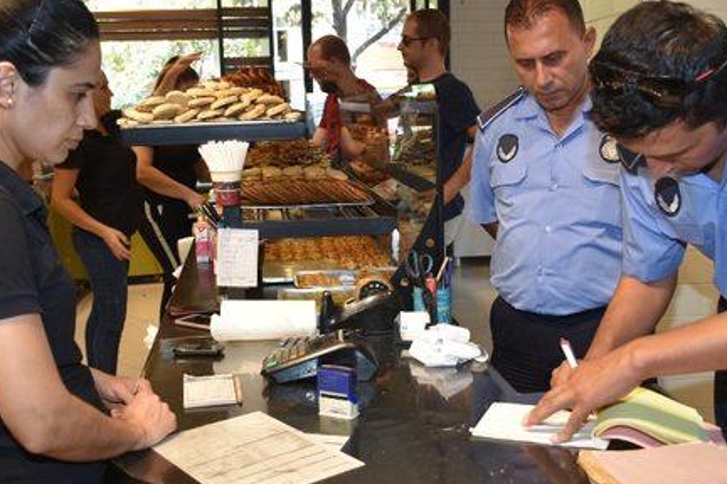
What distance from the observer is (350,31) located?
9278mm

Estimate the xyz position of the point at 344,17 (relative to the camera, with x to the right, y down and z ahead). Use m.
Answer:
(-0.20, -2.41, 9.22)

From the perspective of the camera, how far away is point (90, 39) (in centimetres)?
141

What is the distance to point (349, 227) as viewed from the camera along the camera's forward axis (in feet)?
9.53

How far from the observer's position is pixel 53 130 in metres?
1.40

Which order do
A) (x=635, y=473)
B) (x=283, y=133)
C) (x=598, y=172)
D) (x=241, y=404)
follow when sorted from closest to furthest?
(x=635, y=473)
(x=241, y=404)
(x=598, y=172)
(x=283, y=133)

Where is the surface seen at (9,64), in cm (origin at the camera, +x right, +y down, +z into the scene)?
(-54, -27, 133)

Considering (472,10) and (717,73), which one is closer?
(717,73)

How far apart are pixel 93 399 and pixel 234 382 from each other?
371 millimetres

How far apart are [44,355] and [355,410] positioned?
0.64 m

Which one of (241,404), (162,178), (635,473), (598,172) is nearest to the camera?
(635,473)

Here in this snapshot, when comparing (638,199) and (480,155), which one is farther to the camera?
(480,155)

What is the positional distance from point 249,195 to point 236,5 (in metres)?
6.11

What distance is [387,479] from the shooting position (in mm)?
1388

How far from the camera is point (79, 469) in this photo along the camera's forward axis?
1.45m

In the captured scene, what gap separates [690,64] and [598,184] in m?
1.07

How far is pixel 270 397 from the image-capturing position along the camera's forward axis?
1801mm

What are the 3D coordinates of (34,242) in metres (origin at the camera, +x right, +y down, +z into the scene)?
(-0.50, 0.00, 1.33)

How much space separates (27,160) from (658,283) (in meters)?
1.36

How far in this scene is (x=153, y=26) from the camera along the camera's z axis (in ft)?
29.3

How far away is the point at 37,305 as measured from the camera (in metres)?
1.26

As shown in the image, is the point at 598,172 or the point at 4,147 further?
the point at 598,172

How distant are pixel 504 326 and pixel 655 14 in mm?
1381
